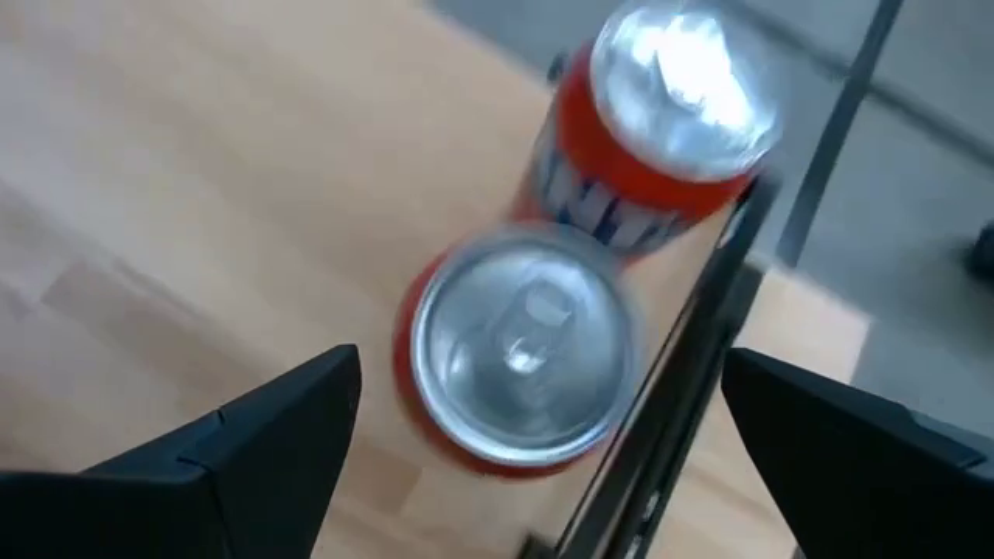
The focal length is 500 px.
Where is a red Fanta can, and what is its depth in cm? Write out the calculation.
Pixel: (660, 131)
Edges: (556, 91), (757, 165)
Size in pixels = sqrt((757 - 556)^2 + (165 - 91)^2) = 214 px
Physical size: about 6.1 cm
Depth = focal length * physical size / size in pixels = 500 * 6.1 / 214 = 14.3 cm
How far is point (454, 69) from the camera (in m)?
0.269
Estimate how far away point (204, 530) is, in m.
0.059
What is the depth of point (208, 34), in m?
0.252
